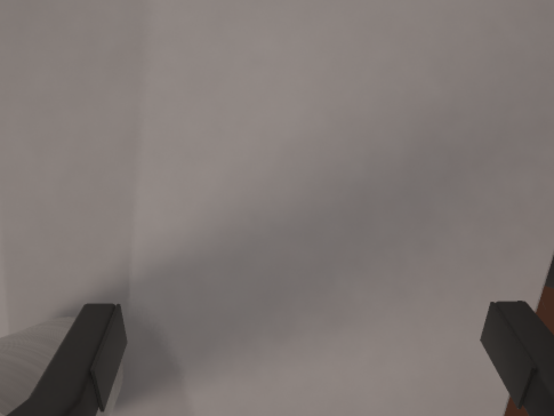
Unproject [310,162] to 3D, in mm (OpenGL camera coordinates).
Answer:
(14, 19, -203)

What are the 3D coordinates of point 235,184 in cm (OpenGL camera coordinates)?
(-1.7, 1.0, -20.2)

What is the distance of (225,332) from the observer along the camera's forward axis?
0.668 feet

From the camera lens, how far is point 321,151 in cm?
20.3

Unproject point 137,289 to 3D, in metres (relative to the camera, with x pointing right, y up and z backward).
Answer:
(-0.058, -0.034, -0.201)

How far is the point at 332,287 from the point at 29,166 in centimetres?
13.6

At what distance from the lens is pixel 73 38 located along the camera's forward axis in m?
0.196

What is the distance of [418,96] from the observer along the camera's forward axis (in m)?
0.204

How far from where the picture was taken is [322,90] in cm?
20.2

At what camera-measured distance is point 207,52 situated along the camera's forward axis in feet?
0.653

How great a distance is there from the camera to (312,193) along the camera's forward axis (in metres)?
0.203

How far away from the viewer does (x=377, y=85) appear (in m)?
0.203

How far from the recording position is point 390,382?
20.8 centimetres
